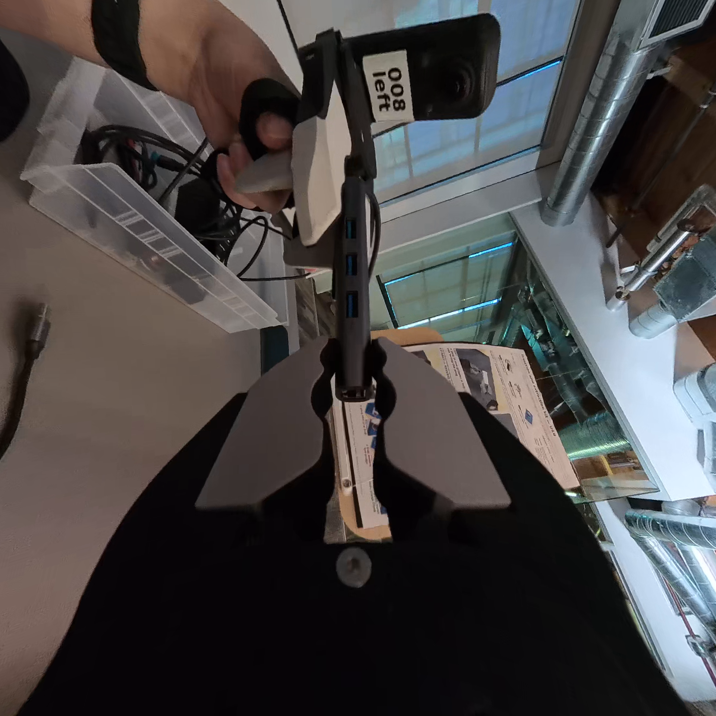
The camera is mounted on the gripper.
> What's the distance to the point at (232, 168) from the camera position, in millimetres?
194 mm
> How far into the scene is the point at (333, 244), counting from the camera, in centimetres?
18.9 cm
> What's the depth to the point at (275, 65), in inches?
6.9 in
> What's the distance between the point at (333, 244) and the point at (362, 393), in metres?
0.111 m
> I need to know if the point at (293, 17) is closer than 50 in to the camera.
no
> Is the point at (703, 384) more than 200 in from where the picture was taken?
no
